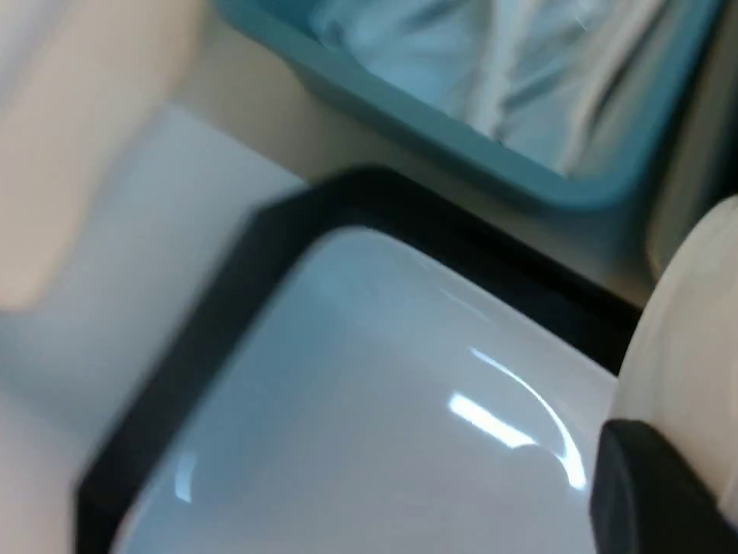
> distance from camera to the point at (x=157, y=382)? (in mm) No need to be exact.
392 millimeters
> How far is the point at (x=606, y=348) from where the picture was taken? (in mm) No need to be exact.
383 millimeters
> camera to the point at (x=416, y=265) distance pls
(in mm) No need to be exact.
394 millimeters
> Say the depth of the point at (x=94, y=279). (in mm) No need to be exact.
419 millimeters
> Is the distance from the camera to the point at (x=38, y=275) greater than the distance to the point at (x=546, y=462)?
Yes
